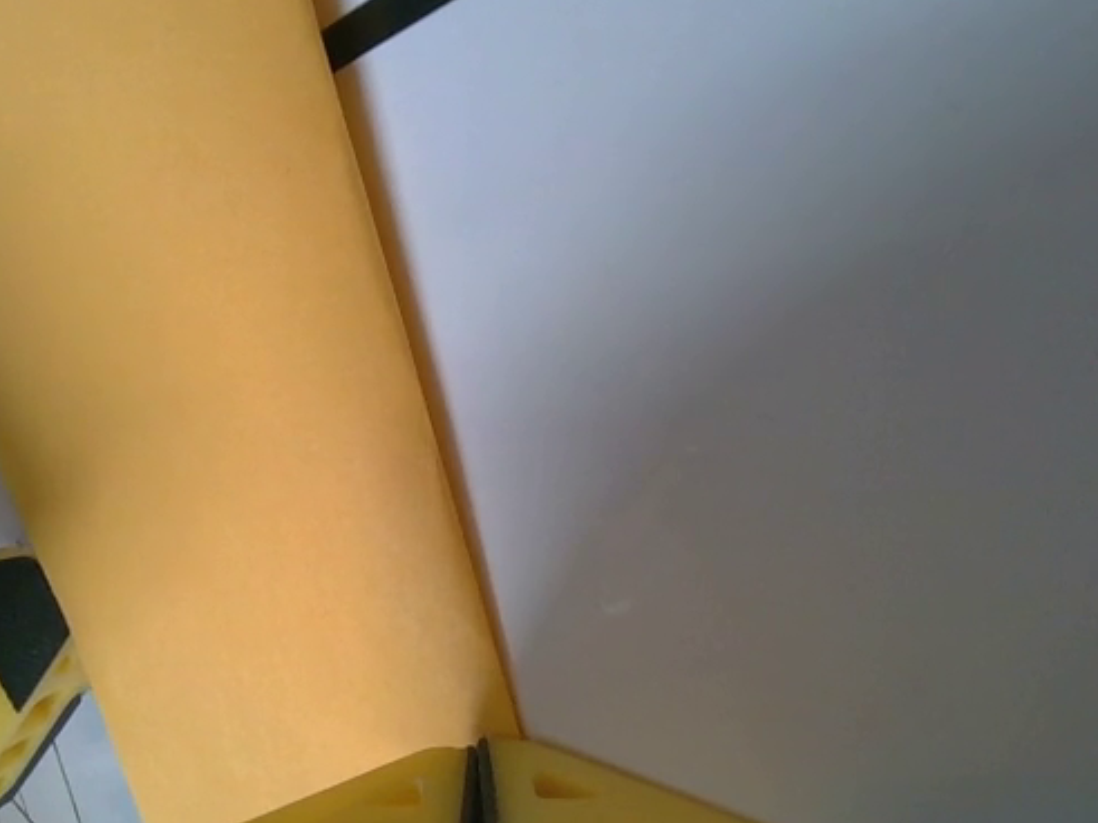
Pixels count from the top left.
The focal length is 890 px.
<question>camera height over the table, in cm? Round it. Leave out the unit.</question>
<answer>5</answer>
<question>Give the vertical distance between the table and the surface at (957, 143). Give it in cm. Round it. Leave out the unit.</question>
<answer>0</answer>
